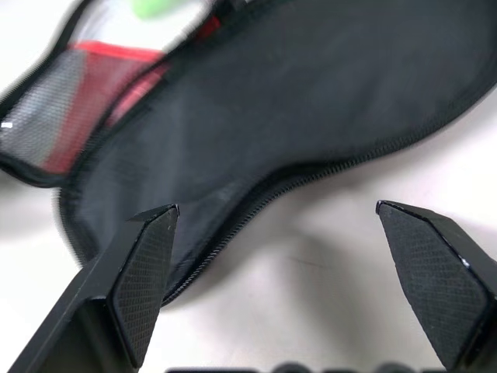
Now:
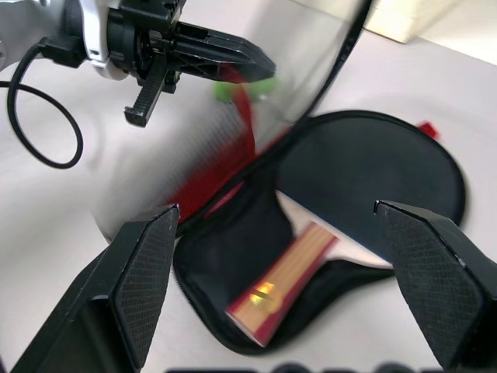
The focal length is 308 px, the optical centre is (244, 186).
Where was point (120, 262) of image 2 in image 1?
on the gripper
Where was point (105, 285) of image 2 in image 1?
on the gripper
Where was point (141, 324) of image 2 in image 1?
on the gripper
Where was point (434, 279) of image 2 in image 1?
on the gripper
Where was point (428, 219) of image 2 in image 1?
on the gripper
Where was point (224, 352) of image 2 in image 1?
out of view
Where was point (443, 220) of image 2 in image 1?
on the gripper
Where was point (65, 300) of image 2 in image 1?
on the gripper
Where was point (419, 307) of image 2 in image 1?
on the gripper
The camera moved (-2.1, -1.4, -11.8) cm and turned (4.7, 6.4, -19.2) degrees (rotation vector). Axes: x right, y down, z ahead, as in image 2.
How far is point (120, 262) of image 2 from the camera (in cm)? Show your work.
Match in image 1: it moves with the camera, so can't triangulate
Depth by eye: about 6.7 cm
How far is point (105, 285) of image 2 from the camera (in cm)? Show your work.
Match in image 1: it moves with the camera, so can't triangulate
Depth by eye: about 6.2 cm
